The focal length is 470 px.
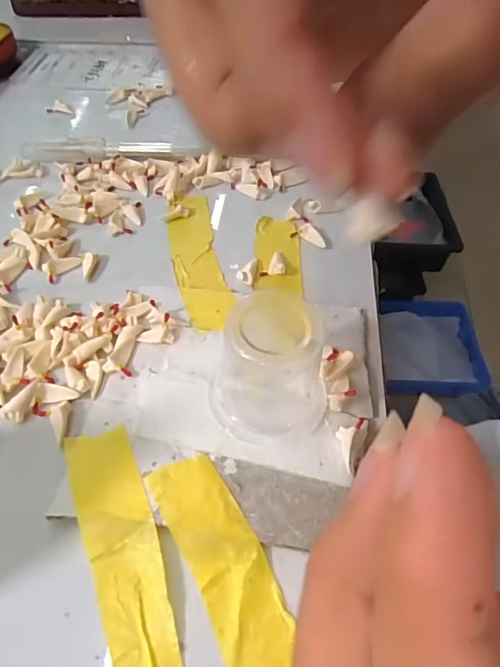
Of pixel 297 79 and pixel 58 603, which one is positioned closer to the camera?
pixel 297 79

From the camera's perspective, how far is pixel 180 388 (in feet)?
0.513

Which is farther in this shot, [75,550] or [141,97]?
[141,97]

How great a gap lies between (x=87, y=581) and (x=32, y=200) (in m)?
0.177

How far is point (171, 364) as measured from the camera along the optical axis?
6.43 inches

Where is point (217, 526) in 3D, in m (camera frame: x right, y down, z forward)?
(-0.010, 0.054, 0.131)

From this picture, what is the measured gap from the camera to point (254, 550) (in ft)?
0.424

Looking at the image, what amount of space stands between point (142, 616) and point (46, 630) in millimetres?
25

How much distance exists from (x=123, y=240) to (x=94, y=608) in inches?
5.78

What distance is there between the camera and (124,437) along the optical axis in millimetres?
146

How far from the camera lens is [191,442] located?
14.6 cm

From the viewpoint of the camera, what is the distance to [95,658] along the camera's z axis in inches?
4.50

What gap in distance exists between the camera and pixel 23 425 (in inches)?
6.00

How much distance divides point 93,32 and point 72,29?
0.79 inches

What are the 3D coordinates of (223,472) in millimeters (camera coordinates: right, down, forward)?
(-8, 42, 141)

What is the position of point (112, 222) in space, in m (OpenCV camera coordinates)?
(-0.063, -0.050, 0.210)

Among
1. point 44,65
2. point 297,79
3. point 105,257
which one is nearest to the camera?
point 297,79

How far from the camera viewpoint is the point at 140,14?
36.3cm

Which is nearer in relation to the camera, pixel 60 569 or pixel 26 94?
pixel 60 569

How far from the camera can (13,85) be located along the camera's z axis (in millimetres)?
303

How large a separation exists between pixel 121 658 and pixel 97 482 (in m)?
0.044

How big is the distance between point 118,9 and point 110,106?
14.4 centimetres

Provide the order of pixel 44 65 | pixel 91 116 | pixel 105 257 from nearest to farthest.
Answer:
pixel 105 257, pixel 91 116, pixel 44 65
